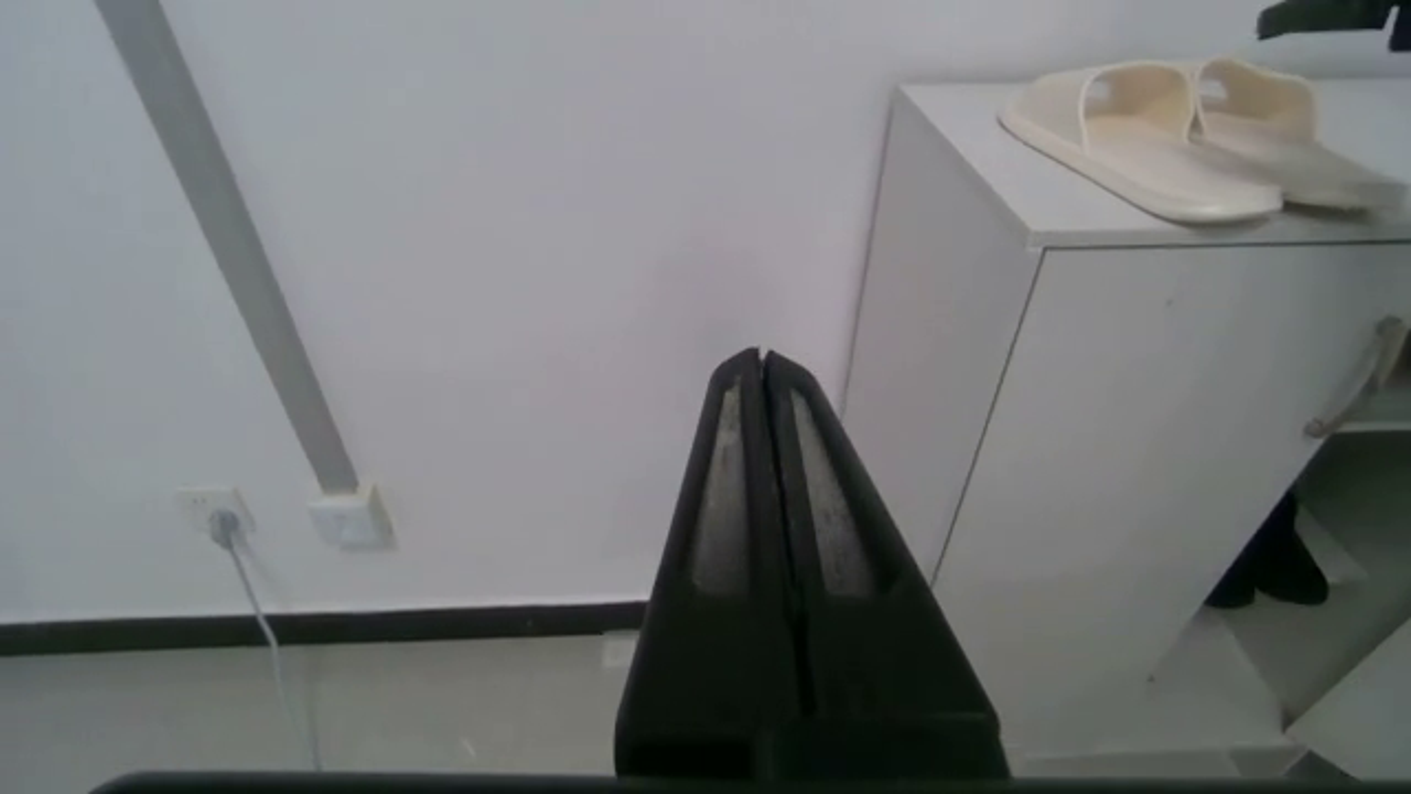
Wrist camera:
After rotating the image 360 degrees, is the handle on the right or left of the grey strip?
right
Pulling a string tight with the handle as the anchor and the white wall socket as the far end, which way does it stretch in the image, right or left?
left
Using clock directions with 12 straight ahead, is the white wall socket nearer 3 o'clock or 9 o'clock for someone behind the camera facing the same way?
9 o'clock
